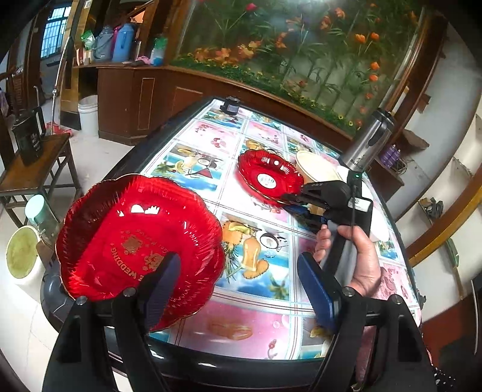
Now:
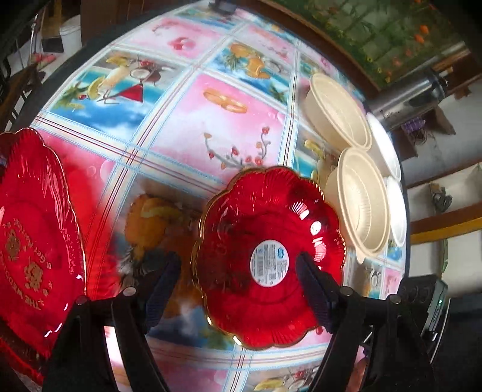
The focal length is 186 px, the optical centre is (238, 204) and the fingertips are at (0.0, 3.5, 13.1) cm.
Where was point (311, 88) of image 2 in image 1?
[297, 162]
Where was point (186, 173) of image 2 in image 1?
[245, 211]
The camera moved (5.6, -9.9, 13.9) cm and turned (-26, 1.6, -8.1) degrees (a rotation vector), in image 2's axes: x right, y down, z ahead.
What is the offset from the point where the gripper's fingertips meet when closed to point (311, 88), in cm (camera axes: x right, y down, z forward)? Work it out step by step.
In image 1: (297, 162)
Lens distortion: too large to triangulate
Depth by eye ≈ 19.7 cm
Right of the camera ≈ 9.7 cm
Down from the camera ≈ -15.3 cm
From the fingertips = (right, down, depth) − fingertips = (9.7, -15.3, 19.7) − (0.0, 3.5, 13.1) = (9.7, -18.8, 6.6) cm
Is that point where the fingertips would close? no
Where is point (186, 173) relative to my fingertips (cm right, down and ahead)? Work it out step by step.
In image 1: (245, 211)
Lens distortion: small
Corrected for the turn = (245, 211) rotated by (26, -1.6, 8.1) degrees = (245, 123)
Parallax in x = 245 − 186 = 59 px
Pixels from centre = 245 − 238 = 7 px
Depth = (focal length × move right − pixels from centre × move ahead) / parallax = (186 × 5.6 − 7 × 13.9) / 59 = (1041.6 − 97.3) / 59 = 944.3 / 59 = 16.0 cm
Right of the camera ≈ -4.6 cm
Down from the camera ≈ -2.8 cm
From the fingertips = (right, down, depth) − fingertips = (-4.6, -2.8, 16.0) − (0.0, 3.5, 13.1) = (-4.6, -6.3, 2.9) cm
Is that point where the fingertips would close? no
